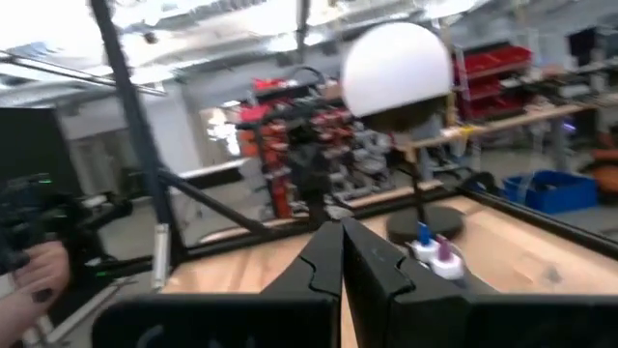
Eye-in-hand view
camera range gap the surface at (124, 159) over the surface at (419, 252): 4.442m
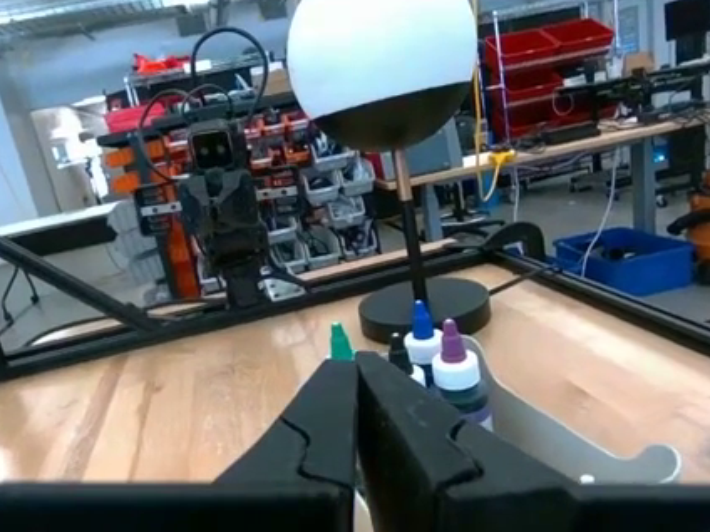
camera range gap the surface at (20, 114) over the surface at (456, 161): 1.959m
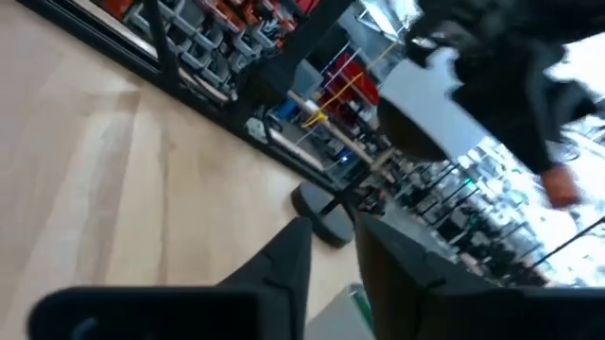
camera range gap the surface at (157, 76) over the surface at (278, 257): 0.417m
